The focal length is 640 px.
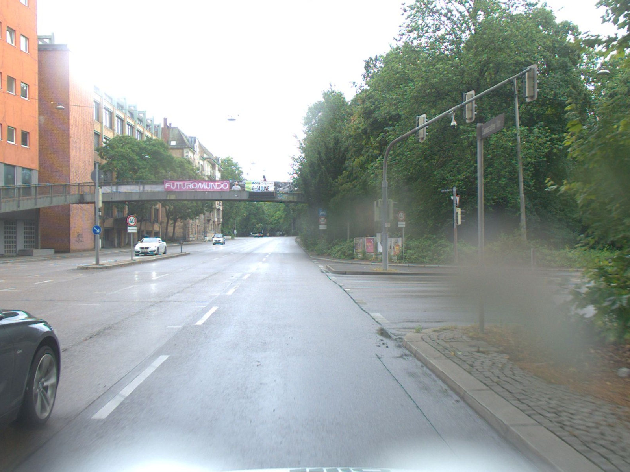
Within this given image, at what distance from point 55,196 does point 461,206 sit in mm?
33100

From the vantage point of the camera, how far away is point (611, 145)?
29.8 feet

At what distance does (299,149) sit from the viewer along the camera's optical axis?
2264 inches

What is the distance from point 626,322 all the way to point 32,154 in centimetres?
5686

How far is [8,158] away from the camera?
5203cm

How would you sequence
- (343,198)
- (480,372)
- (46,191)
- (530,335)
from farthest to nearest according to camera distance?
(46,191) > (343,198) > (530,335) > (480,372)

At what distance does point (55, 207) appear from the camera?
62.1 m

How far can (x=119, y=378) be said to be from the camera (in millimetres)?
6813

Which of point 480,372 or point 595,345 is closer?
point 480,372

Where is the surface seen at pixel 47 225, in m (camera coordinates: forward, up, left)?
(62.03, 0.94, 26.21)

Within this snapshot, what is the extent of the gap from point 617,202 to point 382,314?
5.33 metres

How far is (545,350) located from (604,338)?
0.79 m

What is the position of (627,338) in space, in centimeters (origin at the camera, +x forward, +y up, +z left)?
(715, -109, -349)

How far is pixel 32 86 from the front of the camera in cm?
5571

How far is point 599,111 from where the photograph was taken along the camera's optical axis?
9315 millimetres

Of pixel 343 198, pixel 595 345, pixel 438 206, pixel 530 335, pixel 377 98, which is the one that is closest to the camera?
pixel 595 345

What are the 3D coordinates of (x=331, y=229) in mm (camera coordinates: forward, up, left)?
(48068, 470, -1232)

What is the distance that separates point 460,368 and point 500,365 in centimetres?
45

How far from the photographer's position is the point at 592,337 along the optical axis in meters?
8.38

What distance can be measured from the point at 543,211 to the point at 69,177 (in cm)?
4381

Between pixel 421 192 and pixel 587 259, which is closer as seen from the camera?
pixel 587 259

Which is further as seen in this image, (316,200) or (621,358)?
(316,200)

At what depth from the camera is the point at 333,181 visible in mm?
48315
